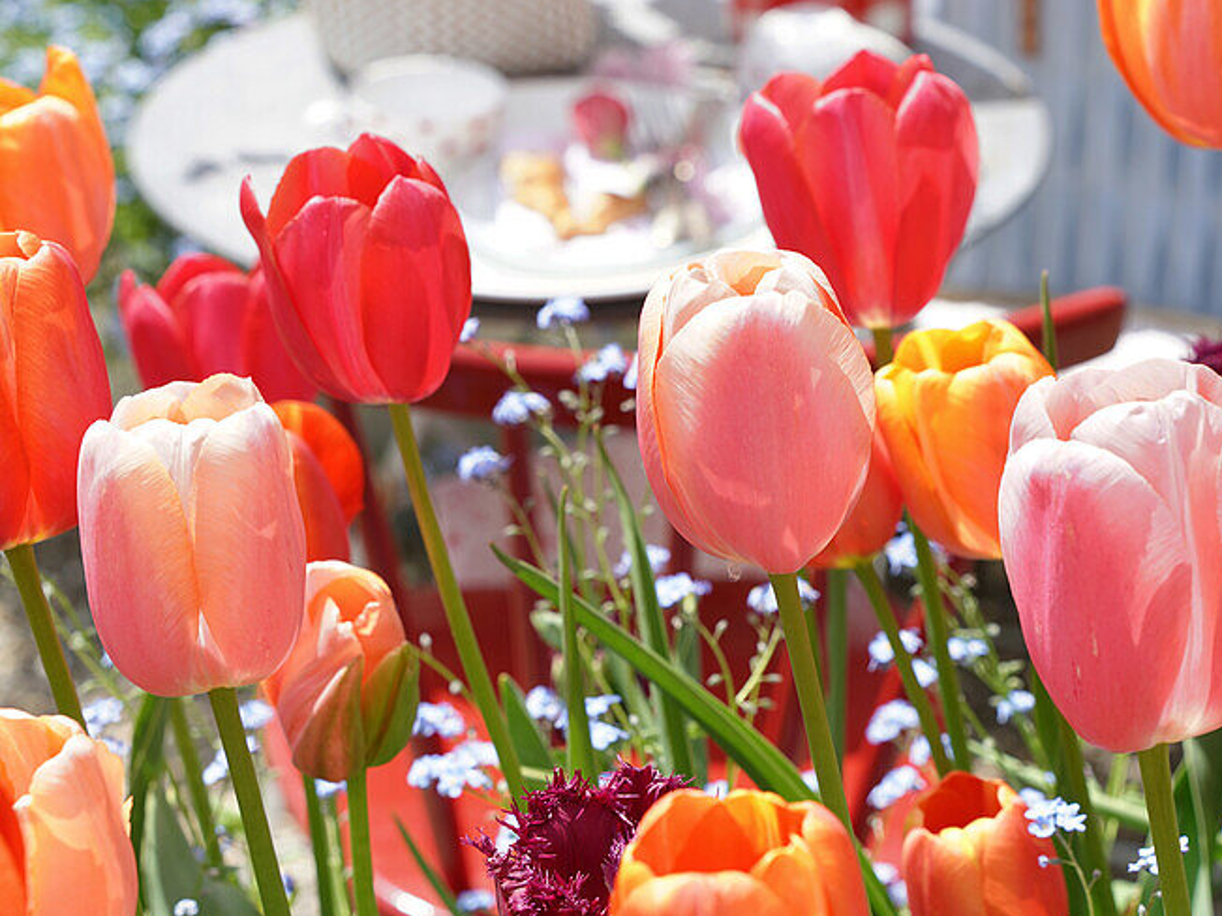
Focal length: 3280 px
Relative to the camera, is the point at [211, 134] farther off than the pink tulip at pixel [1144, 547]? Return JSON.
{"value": true}

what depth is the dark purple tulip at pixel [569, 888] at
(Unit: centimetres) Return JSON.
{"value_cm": 67.4}

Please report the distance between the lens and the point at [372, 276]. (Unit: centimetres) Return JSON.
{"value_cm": 77.6}

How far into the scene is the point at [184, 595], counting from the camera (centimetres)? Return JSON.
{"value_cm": 68.0}

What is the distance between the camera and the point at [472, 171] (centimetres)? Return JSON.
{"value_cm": 194.8}

